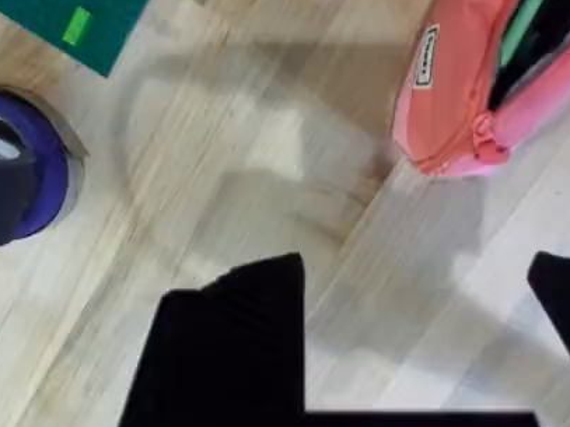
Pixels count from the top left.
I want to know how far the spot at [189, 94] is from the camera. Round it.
Roughly 36 centimetres from the viewpoint.
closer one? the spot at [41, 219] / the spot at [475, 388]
Going with the spot at [41, 219].
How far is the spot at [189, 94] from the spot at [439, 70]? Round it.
They're about 17 centimetres apart.
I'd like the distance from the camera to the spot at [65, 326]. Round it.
It's roughly 39 centimetres from the lens.
